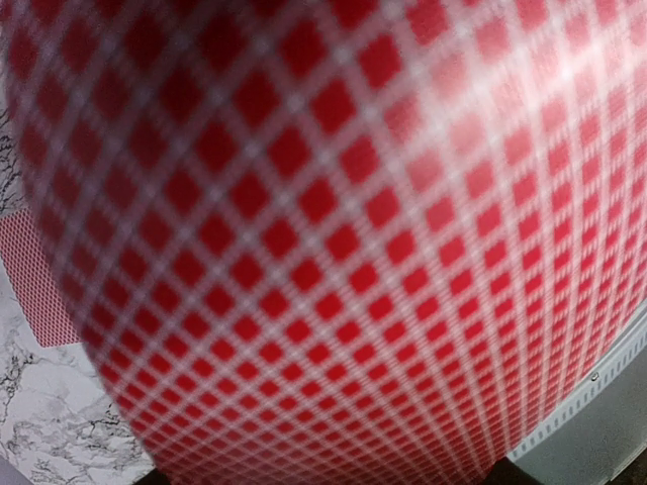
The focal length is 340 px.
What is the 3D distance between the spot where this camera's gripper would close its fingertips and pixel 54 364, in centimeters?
20.6

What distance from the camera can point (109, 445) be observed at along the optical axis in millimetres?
198

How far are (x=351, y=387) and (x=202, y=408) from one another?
0.02m

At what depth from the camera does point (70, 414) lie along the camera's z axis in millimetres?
185

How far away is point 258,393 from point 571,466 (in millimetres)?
521

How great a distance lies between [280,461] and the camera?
0.05 metres

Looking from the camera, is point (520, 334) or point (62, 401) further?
point (62, 401)

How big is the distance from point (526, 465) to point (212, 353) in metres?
0.41

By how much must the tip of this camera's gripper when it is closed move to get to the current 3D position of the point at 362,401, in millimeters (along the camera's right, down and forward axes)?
(4, -32, -49)

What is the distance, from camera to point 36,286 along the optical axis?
6.10 inches

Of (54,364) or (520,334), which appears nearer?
(520,334)

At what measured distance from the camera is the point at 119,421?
0.19 meters

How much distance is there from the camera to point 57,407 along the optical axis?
181 mm

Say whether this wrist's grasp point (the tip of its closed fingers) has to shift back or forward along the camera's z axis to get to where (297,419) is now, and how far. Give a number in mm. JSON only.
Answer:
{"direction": "back", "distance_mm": 48}

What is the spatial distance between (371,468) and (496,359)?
28mm

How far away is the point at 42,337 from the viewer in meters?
0.17

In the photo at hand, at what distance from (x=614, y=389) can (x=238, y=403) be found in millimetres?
443

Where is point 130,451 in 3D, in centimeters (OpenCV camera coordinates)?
(-15.4, 15.6, 20.1)

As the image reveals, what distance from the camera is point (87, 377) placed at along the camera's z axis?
17.8 centimetres

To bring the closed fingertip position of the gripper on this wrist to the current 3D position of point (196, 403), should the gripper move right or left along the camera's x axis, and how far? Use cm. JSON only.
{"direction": "left", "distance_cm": 2.0}

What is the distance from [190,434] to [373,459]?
30 mm

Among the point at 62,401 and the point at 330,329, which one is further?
the point at 62,401

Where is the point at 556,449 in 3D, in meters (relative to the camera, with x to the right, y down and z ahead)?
(0.265, 0.233, 0.291)

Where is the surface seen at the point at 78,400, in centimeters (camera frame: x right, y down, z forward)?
(-18.0, 10.8, 18.2)

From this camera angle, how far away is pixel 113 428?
19.3 cm
